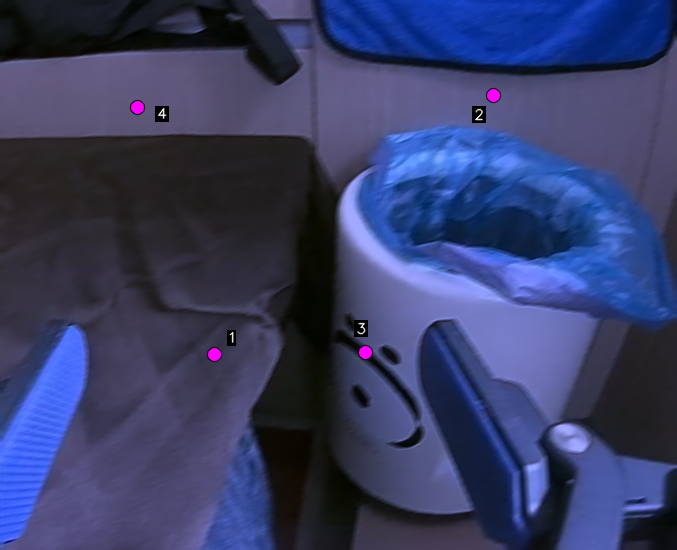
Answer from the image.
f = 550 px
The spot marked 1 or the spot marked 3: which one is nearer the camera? the spot marked 1
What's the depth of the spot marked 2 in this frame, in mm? 495 mm
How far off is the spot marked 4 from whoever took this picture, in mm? 529 mm
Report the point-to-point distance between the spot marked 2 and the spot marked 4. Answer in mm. 365 mm
